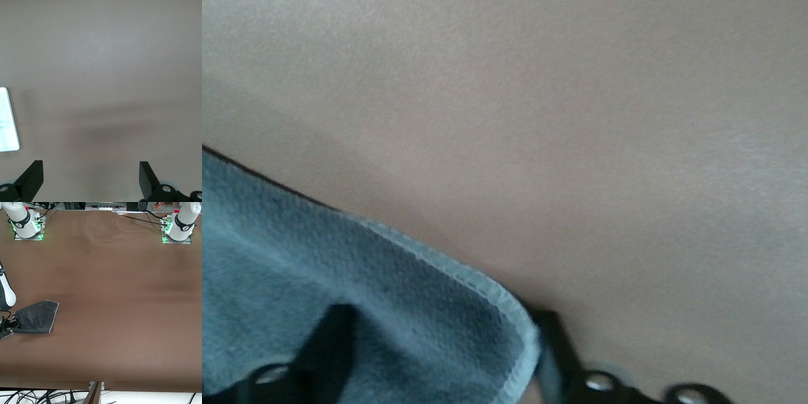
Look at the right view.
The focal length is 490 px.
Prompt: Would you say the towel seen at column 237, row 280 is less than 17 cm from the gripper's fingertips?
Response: Yep.

